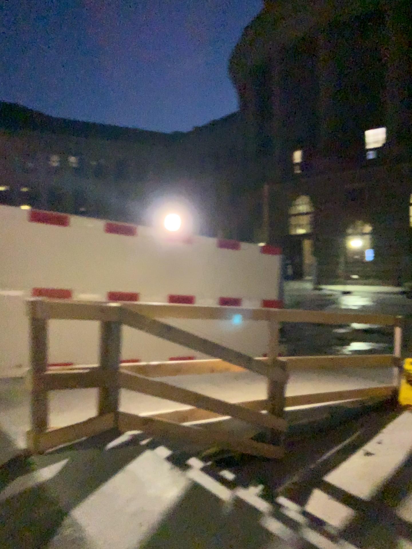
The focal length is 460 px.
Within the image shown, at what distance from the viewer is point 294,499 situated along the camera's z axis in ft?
12.8

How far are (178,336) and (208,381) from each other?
76 cm

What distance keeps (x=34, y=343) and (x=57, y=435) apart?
774 millimetres

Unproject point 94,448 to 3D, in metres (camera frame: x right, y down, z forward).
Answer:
(-0.78, 1.26, 3.25)

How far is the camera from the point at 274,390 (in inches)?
189

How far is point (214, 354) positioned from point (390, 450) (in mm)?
2213

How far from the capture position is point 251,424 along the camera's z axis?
4.69 metres

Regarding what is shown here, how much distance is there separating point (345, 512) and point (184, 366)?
1.79 m

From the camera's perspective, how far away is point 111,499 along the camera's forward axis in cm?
255

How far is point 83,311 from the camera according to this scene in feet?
11.5

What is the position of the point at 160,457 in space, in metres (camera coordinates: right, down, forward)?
(-0.30, 1.28, 3.13)

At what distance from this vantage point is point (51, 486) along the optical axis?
2746 mm

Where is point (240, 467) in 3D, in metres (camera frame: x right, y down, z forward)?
(0.33, 1.85, 4.29)

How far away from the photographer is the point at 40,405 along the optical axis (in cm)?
330

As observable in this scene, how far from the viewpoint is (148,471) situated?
112 inches

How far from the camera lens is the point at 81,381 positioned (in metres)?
3.50
